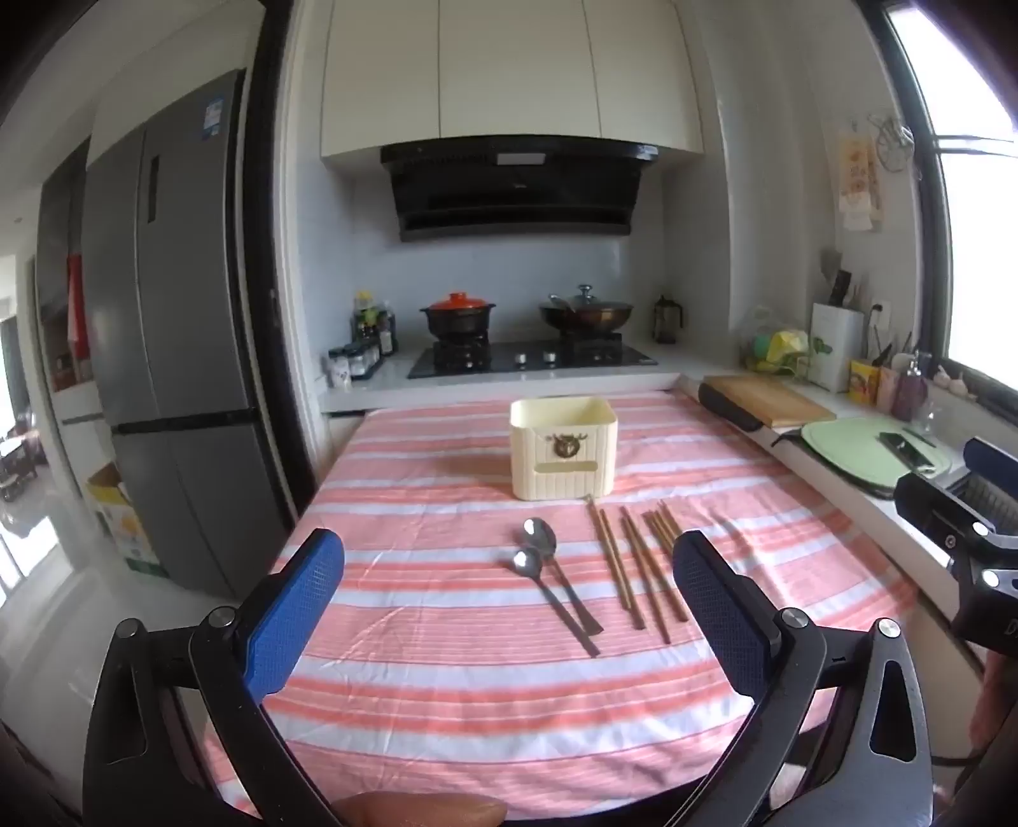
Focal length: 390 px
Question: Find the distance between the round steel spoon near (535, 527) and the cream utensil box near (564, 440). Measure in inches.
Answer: 5.2 inches

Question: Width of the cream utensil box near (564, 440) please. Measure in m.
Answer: 0.156 meters

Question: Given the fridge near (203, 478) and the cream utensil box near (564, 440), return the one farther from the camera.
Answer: the fridge

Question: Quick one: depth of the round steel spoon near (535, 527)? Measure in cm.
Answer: 50.8 centimeters

